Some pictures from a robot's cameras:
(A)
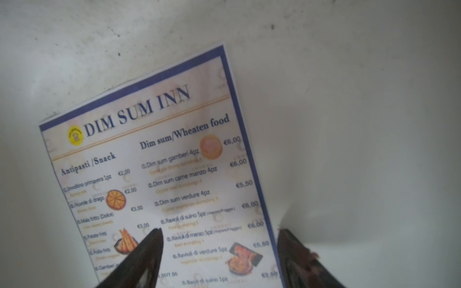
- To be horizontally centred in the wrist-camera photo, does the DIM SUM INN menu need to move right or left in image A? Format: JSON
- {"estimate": "right"}
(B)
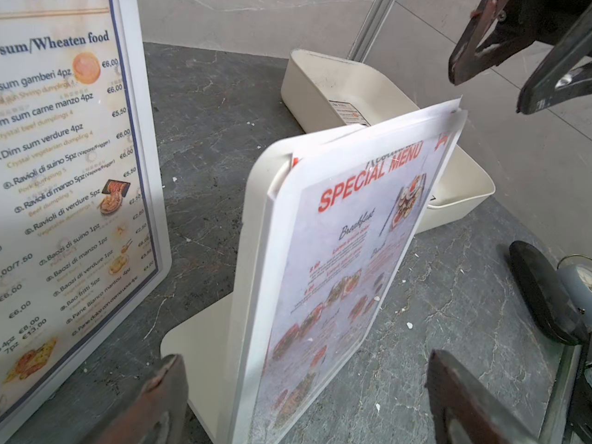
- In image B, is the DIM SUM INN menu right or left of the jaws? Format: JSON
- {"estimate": "left"}
